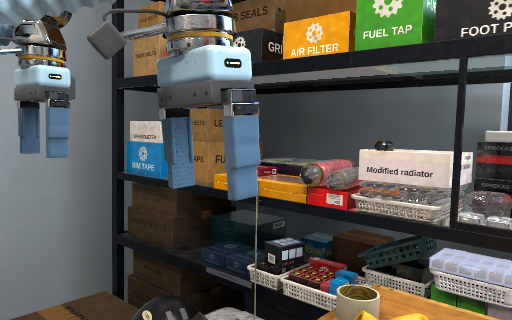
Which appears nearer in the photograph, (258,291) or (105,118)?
(258,291)

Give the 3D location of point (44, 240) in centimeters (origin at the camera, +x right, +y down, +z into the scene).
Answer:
(-88.5, 33.7, 170.0)

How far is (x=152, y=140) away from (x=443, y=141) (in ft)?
2.95

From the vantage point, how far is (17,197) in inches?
63.42

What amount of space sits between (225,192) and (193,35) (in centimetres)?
74.2

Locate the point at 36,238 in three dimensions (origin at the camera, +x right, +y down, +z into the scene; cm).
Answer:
(-90.5, 32.4, 167.5)

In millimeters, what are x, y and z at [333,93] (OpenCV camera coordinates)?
(270, -231, 1414)

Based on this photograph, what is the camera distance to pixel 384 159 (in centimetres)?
79.8

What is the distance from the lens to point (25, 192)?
1.63 metres

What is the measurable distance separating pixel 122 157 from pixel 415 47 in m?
1.06

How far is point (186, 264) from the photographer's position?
46.96 inches

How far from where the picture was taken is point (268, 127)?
1.61 meters

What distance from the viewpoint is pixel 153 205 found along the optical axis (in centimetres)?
137.1

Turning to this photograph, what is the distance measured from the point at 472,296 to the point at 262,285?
0.46 m

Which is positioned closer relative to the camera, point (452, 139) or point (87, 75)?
point (452, 139)

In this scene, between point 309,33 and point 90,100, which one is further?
point 90,100

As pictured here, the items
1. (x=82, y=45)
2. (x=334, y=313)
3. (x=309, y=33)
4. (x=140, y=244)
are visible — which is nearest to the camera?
(x=334, y=313)

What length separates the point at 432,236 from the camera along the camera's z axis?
72.7 cm

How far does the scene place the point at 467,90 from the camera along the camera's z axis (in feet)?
3.72

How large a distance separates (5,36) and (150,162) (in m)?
0.75

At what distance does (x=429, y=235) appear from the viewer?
73.0 cm

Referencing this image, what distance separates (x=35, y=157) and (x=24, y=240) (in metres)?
0.34

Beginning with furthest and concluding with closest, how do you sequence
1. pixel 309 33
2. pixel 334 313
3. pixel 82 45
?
pixel 82 45
pixel 309 33
pixel 334 313
